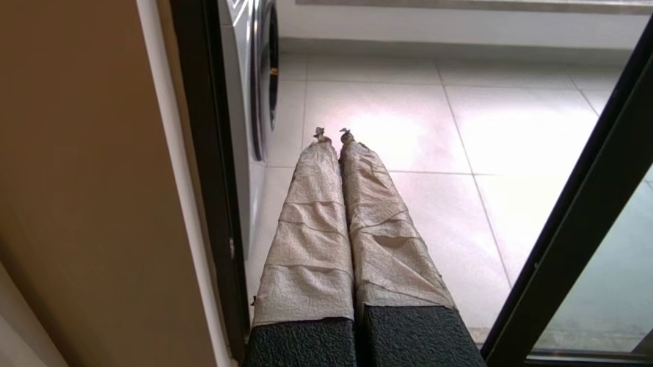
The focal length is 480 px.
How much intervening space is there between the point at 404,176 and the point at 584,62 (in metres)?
1.204

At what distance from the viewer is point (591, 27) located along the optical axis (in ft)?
7.273

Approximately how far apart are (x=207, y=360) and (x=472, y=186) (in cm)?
113.8

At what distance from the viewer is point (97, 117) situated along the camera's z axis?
0.508 metres

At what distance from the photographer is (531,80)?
216.1 cm

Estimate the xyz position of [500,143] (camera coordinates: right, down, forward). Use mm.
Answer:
(653, -150, 1858)

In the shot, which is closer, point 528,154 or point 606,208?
point 606,208

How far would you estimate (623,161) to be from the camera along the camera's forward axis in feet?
2.306

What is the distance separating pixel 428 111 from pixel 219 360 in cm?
141.0

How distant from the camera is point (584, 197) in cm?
75.2

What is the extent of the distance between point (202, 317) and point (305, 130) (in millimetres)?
1187

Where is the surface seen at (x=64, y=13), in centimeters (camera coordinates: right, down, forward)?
(-24.1, -15.7, 42.8)

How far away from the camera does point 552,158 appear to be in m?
1.805

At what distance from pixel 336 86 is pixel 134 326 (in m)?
1.507

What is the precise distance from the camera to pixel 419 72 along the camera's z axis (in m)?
2.180

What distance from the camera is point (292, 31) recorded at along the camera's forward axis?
2.248m

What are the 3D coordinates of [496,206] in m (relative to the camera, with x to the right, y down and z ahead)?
(0.559, 0.077, 1.624)

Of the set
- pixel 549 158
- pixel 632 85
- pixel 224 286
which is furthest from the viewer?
pixel 549 158

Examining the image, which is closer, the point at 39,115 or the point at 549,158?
the point at 39,115

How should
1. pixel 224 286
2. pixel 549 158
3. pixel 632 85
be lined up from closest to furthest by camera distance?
pixel 632 85, pixel 224 286, pixel 549 158

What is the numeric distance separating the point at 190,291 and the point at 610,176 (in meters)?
0.644

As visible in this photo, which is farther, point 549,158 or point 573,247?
point 549,158

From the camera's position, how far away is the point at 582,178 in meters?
0.737
